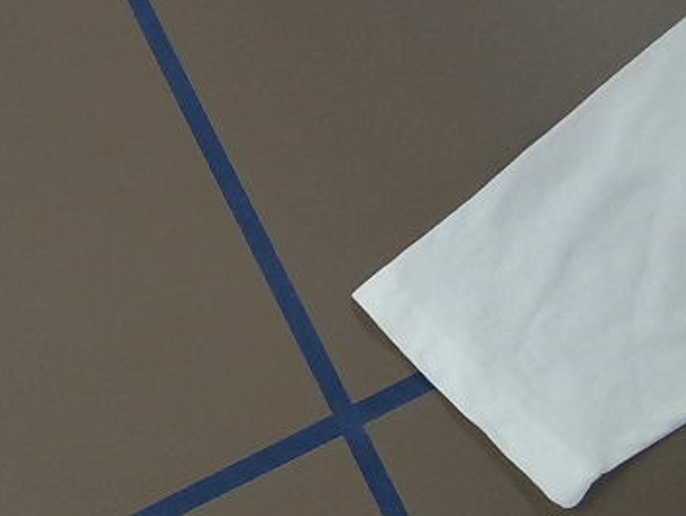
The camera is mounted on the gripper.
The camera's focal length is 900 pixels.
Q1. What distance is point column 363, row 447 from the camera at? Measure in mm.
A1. Its depth is about 396 mm.

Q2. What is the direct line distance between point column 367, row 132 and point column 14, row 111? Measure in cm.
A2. Looks like 17.7 cm.

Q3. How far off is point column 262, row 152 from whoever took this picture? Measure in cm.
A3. Roughly 43.6 cm from the viewpoint.

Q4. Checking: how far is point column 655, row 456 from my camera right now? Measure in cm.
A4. Close to 39.0 cm.

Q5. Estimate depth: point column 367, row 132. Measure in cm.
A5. Close to 43.6 cm.

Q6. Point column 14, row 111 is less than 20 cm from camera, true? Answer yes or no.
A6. No.

